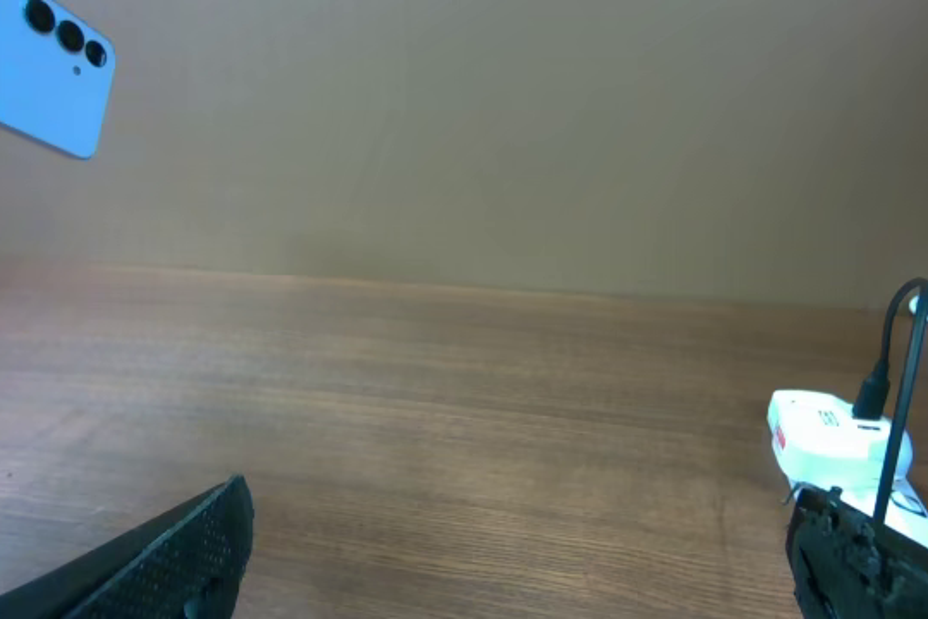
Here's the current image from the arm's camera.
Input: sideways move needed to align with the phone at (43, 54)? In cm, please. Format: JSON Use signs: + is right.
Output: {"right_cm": -20.3}
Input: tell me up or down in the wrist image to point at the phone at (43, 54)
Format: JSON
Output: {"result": "up"}
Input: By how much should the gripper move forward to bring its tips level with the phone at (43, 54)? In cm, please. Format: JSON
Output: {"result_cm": 18.4}
